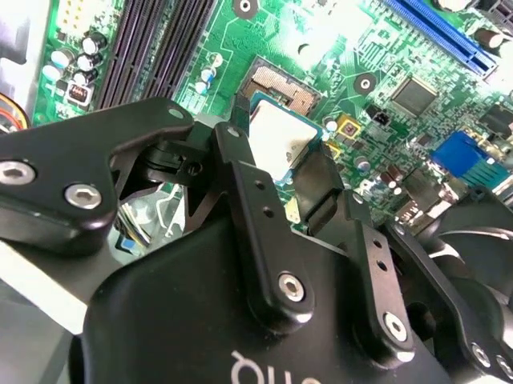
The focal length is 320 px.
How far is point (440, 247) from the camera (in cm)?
17.1
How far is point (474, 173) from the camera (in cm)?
17.3
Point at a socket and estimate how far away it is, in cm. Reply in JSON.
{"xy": [280, 83], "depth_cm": 17.0}
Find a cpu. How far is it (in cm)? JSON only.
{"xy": [278, 136], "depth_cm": 15.3}
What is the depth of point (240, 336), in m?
0.061
